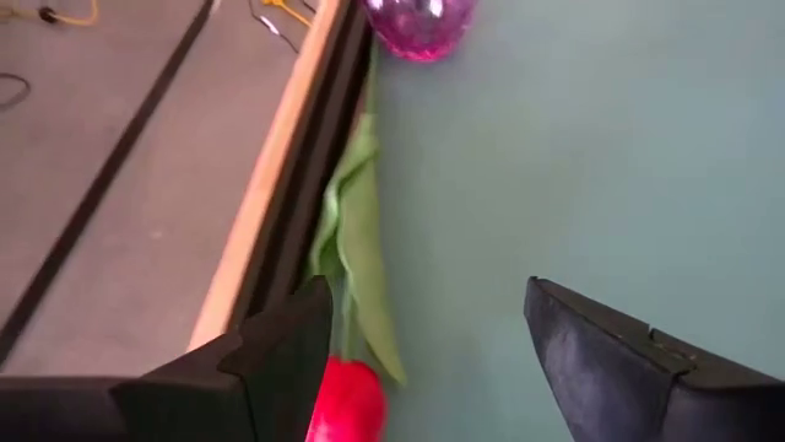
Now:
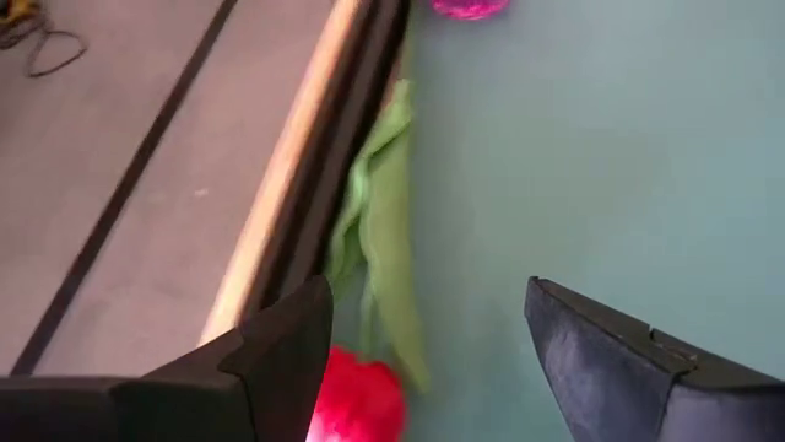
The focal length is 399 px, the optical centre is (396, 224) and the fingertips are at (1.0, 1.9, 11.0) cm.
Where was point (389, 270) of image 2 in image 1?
[364, 280]
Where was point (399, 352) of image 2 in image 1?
[377, 354]
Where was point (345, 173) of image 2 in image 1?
[319, 200]
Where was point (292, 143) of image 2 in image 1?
[268, 173]
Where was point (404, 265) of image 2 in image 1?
[377, 275]
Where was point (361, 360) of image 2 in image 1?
[342, 359]
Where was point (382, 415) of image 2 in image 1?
[366, 405]
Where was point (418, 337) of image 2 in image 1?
[395, 340]
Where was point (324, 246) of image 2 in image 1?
[302, 265]
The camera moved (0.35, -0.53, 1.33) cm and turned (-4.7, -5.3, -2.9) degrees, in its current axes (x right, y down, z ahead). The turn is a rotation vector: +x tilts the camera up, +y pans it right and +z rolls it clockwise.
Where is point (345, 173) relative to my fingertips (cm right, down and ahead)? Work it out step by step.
In image 1: (319, 200)
Lens distortion: small
With the camera's turn undone = (319, 200) rotated by (4.7, 5.3, 2.9) degrees = (358, 165)
Disparity in x = 358 - 345 = 13 px
Pixels from centre = 358 - 396 = -38 px
Depth = (focal length * move right - pixels from centre * move ahead) / disparity = (399 * 0.35 - (-38) * 1.33) / 13 = (139.65 - (-50.54)) / 13 = 190.19 / 13 = 14.6 cm
Right of the camera = (x - centre x) * depth / focal length = (345 - 396) * 14.6 / 399 = -1.9 cm
Down from the camera = (y - centre y) * depth / focal length = (173 - 224) * 14.6 / 399 = -1.9 cm
From the fingertips = (right, down, depth) - fingertips = (-1.9, -1.9, 14.6) - (1.0, 1.9, 11.0) = (-2.9, -3.8, 3.6) cm
Between the fingers? no
